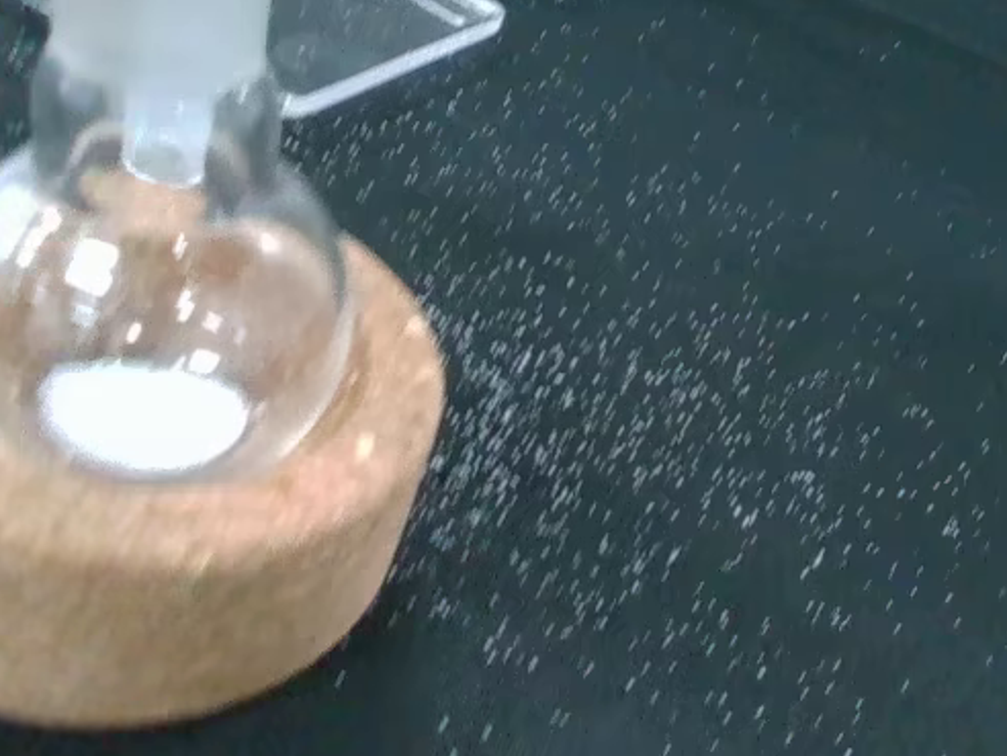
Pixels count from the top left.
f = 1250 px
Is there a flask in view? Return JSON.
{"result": true}
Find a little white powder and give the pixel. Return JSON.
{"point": [144, 416]}
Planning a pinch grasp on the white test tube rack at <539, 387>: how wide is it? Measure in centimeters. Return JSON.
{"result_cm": null}
